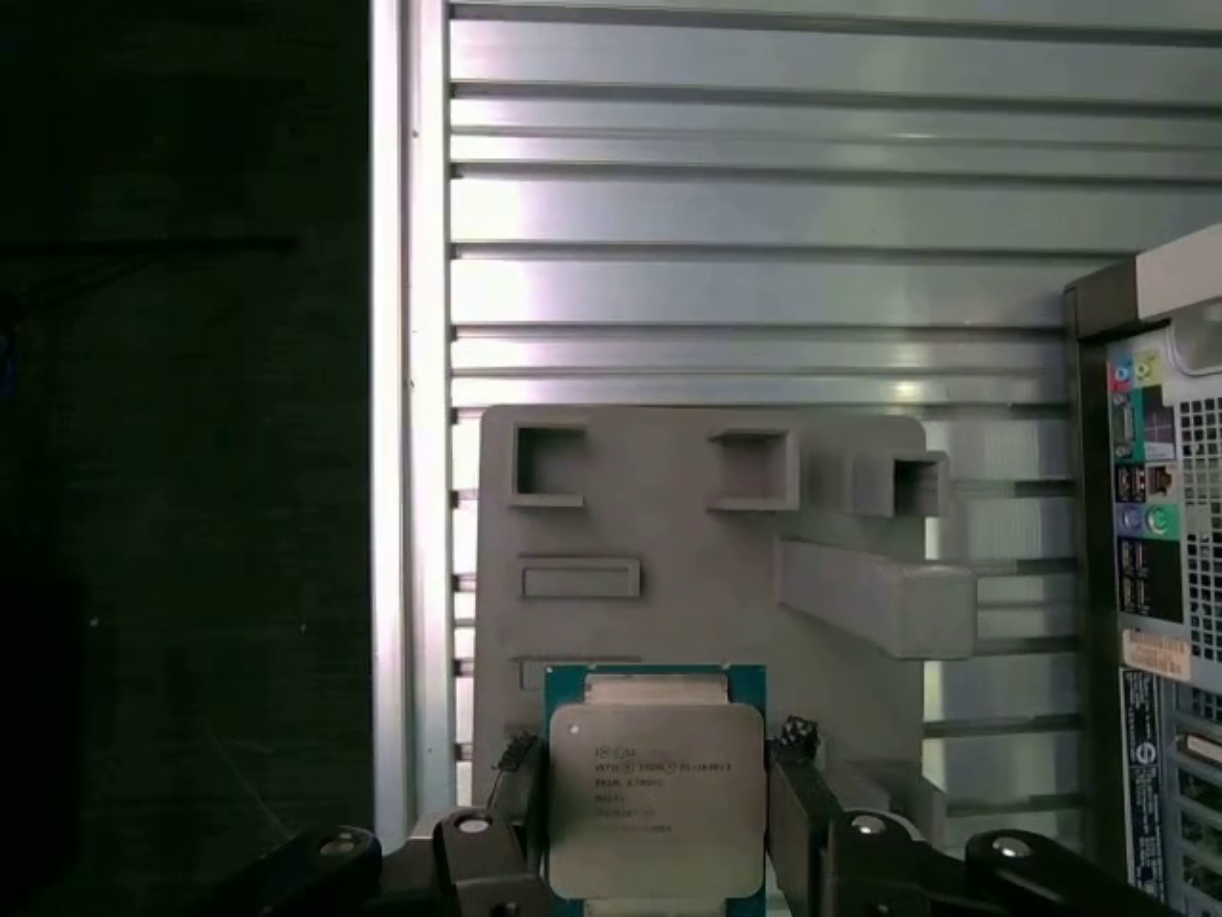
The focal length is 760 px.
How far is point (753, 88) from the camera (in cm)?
37.8
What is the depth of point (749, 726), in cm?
15.0
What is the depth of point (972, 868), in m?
0.107
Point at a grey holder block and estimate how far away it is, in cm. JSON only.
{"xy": [909, 606], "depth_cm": 22.7}
